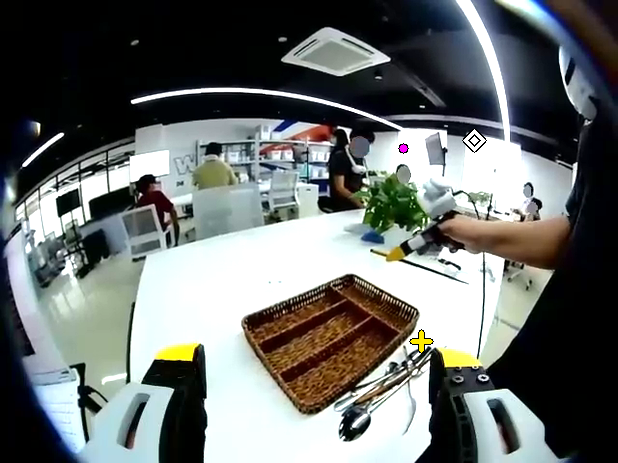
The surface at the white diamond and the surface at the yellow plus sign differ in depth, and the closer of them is the surface at the yellow plus sign.
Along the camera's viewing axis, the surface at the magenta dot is 5.1 m out.
